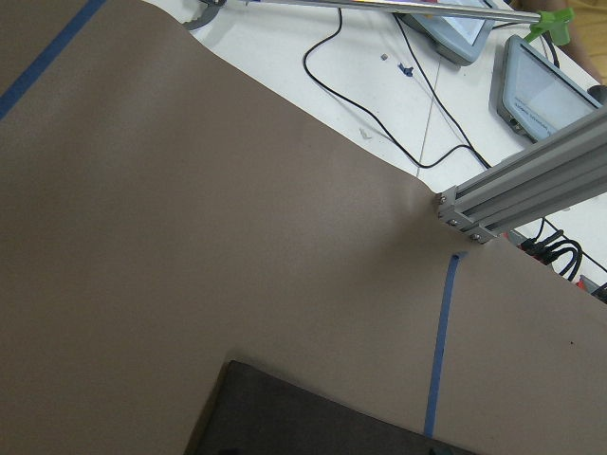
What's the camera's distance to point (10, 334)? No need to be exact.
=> Approximately 26 cm.
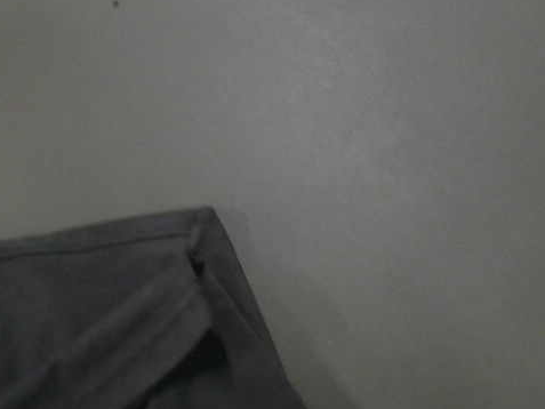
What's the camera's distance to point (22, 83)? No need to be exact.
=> Approximately 31 cm.
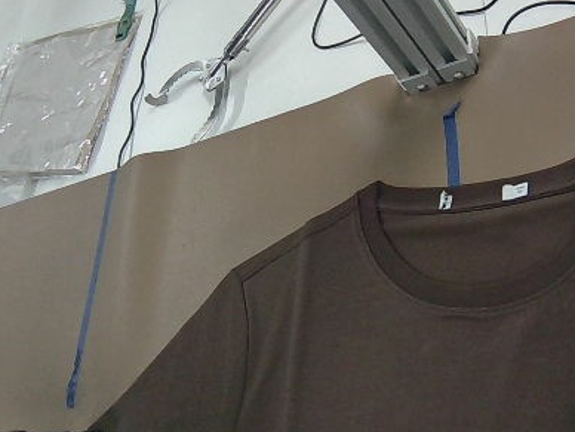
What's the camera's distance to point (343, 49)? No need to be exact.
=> Approximately 80 cm.
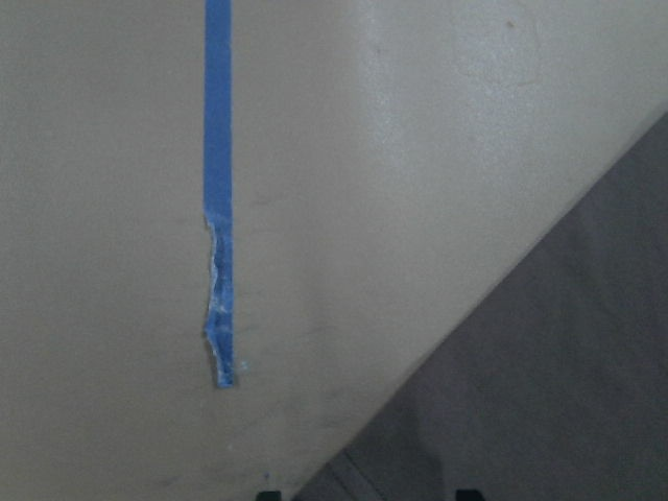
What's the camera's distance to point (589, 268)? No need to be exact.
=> Approximately 19 cm.
